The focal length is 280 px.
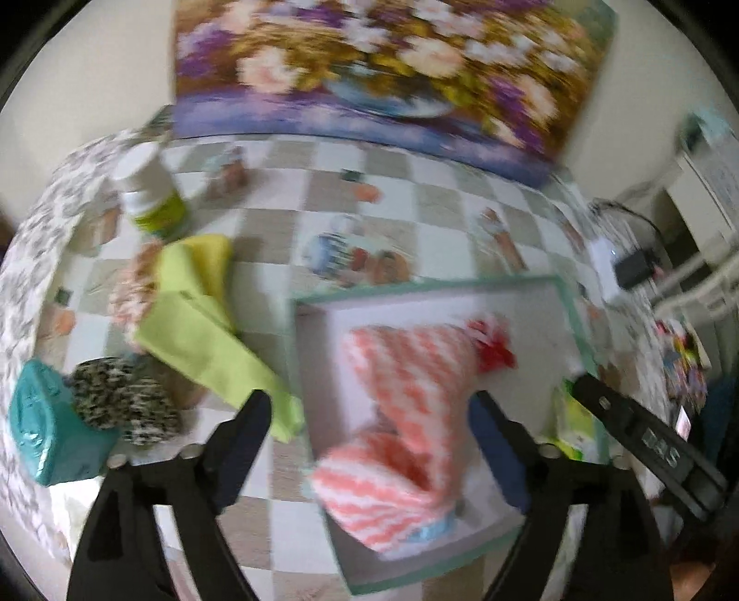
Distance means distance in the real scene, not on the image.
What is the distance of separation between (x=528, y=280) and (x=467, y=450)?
182 mm

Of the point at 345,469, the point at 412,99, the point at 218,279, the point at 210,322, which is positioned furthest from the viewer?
the point at 412,99

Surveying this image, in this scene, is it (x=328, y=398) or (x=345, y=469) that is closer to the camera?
(x=345, y=469)

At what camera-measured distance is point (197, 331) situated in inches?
7.02

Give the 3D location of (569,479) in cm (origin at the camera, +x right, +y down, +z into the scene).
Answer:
(5.5, 4.4, 5.3)

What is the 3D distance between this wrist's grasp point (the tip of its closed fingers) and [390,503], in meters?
0.070

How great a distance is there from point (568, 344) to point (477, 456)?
17.3 cm

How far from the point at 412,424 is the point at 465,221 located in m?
0.248

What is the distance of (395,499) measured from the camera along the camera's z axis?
0.431ft

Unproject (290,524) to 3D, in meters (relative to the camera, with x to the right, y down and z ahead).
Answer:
(-0.059, 0.157, 0.169)

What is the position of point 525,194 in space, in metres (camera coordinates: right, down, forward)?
(0.245, -0.191, 0.363)

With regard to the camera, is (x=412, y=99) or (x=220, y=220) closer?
(x=220, y=220)

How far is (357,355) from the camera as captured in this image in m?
0.205

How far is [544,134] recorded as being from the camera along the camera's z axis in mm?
298

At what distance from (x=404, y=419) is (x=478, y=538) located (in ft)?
0.518

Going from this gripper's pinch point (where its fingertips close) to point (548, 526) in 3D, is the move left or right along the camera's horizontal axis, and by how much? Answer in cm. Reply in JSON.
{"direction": "right", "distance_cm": 4.1}

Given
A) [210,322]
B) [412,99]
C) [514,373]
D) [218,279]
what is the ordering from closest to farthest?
[210,322] → [218,279] → [514,373] → [412,99]

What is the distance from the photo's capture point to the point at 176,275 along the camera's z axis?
0.184 meters

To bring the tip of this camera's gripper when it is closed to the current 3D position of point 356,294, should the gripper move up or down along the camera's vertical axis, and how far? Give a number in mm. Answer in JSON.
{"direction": "up", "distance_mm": 52}

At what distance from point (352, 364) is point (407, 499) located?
11.4 cm

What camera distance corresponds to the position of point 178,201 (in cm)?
20.8

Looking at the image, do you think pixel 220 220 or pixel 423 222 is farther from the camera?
pixel 423 222

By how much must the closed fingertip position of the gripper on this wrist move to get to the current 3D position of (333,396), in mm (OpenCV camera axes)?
(-26, 25, 80)

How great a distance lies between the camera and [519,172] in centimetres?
36.1

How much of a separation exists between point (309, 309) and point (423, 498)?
15.9 centimetres

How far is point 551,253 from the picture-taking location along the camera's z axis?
32.0 centimetres

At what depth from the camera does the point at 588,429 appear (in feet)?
0.635
